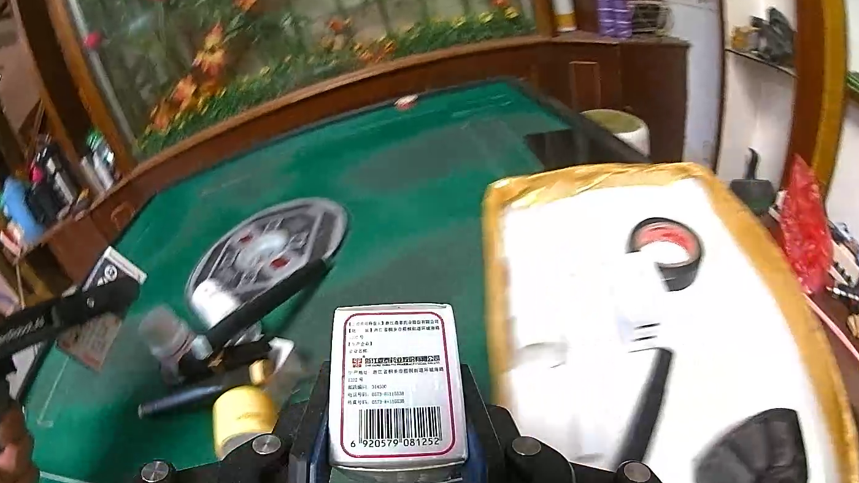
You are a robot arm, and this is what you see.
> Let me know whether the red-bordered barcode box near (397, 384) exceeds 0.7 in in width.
Yes
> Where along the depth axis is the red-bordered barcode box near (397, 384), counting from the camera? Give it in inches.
The red-bordered barcode box near (397, 384) sits about 4 in away.
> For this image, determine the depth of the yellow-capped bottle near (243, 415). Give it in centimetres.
I'd estimate 18 cm.
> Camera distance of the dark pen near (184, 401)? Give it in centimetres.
Looks like 22 cm.
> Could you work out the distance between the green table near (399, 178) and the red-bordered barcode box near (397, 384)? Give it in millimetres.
Close to 353 mm.
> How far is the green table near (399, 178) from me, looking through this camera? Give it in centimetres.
The depth is 42 cm.
